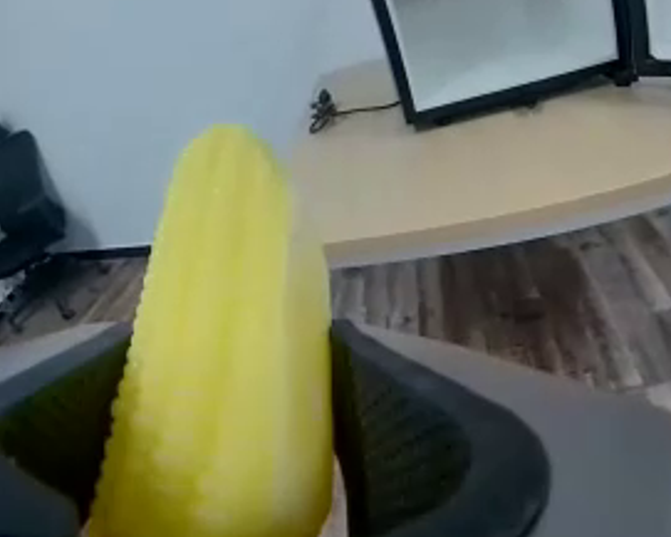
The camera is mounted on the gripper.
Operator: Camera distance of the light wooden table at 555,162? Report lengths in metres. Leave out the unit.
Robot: 0.489
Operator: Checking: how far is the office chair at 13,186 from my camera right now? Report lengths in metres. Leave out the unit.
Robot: 1.584
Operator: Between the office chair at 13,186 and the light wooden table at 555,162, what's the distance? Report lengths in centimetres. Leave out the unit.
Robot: 236.2
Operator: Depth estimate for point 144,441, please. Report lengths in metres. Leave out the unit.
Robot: 0.089
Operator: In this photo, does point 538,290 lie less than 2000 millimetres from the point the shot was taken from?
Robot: yes
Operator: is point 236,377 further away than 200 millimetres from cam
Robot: no
